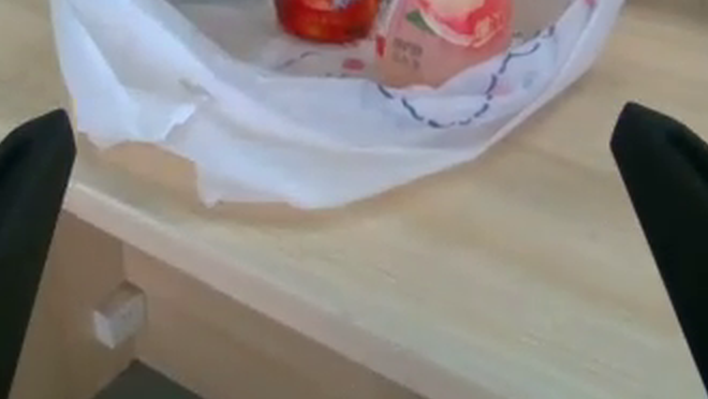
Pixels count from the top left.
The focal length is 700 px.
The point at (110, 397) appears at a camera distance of 133.1 cm.
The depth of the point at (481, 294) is 27.6 cm.
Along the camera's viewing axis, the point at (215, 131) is 30.2 cm out.
